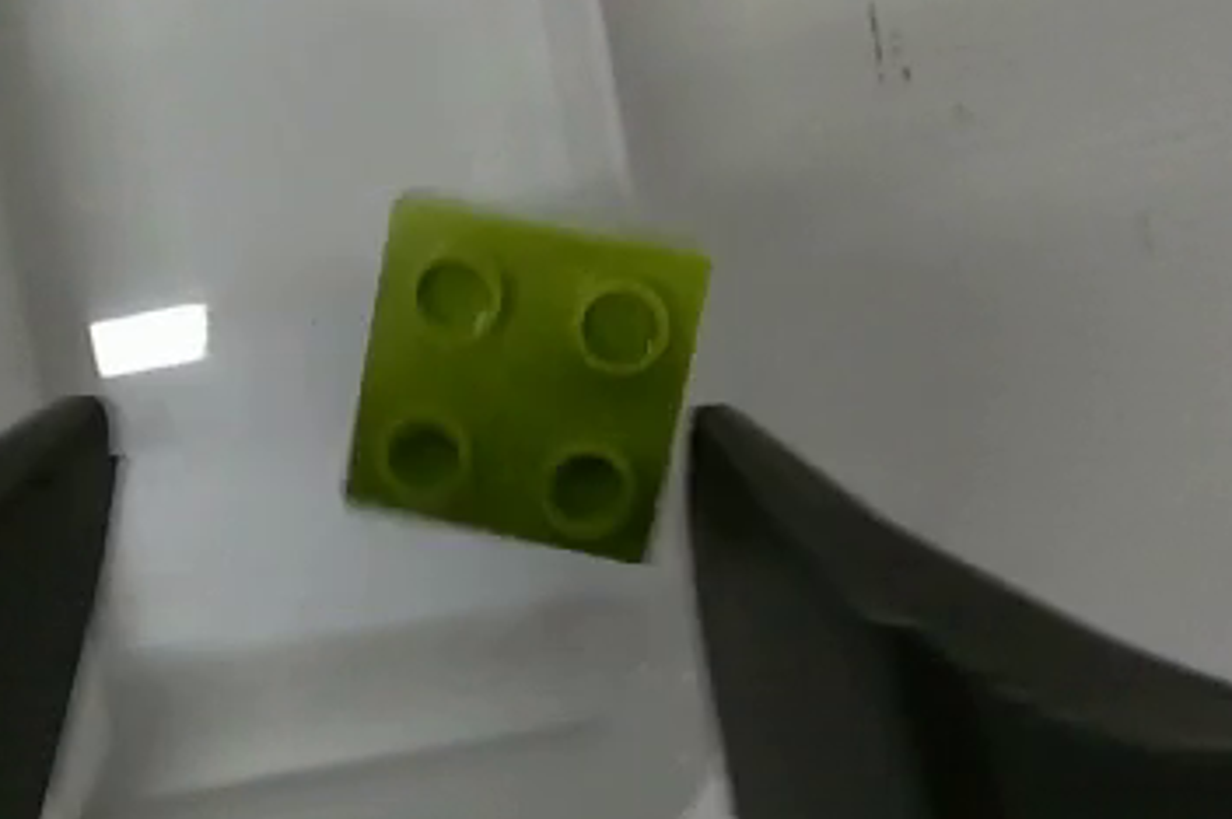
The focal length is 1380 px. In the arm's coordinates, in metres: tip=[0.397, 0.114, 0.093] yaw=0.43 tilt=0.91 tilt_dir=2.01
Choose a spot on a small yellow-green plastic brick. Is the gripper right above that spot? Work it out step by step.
Small yellow-green plastic brick: at (530, 379)
Spot straight below the gripper: (393, 435)
Error right in the image ≈ 0.014 m
Error up in the image ≈ 0.007 m
Image right, in the arm's axes = (cos(yaw), sin(yaw)) = (cos(0.43), sin(0.43)) = (0.909, 0.417)
Image up, in the arm's axes = (-sin(yaw), cos(yaw)) = (-0.417, 0.909)
Move = error right * image right + error up * image up = 0.014 * (0.909, 0.417) + 0.007 * (-0.417, 0.909) = (0.010, 0.012) m
Target = tip + move = (0.397, 0.114) + (0.010, 0.012) = (0.407, 0.126) m
Distance to move = sqrt(0.010^2 + 0.012^2) = 0.016 m
Lined up (within 0.02 m)? 0.016 < 0.02, so yes
